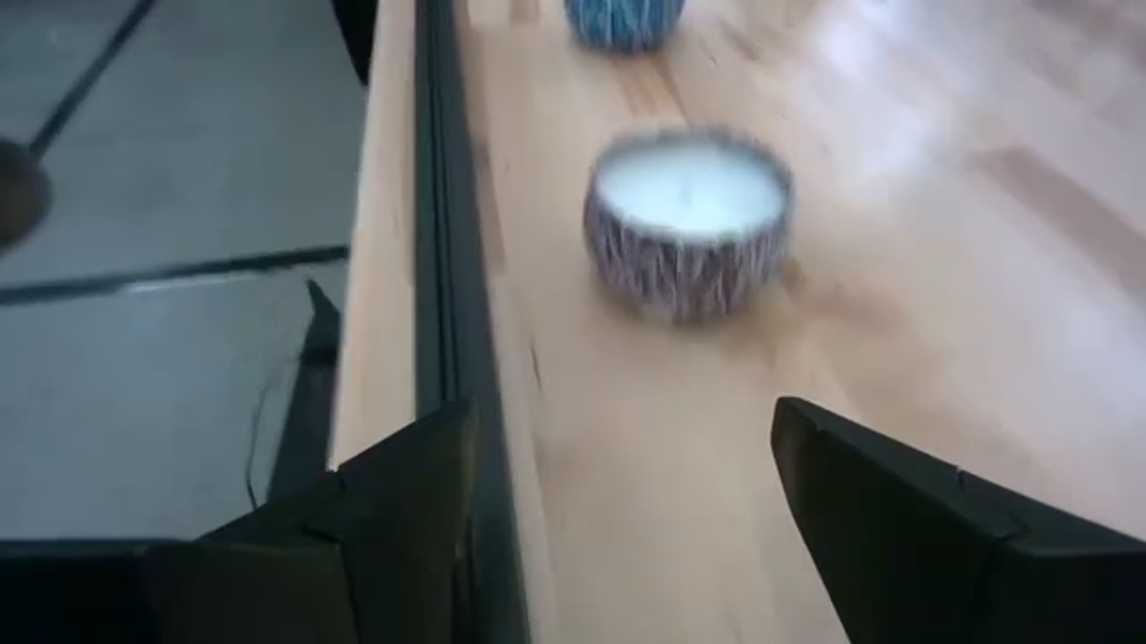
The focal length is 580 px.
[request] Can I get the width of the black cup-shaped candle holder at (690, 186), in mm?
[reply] 57 mm
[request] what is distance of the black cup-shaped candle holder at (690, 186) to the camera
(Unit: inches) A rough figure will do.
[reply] 7 in
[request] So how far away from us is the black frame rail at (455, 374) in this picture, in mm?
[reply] 153 mm
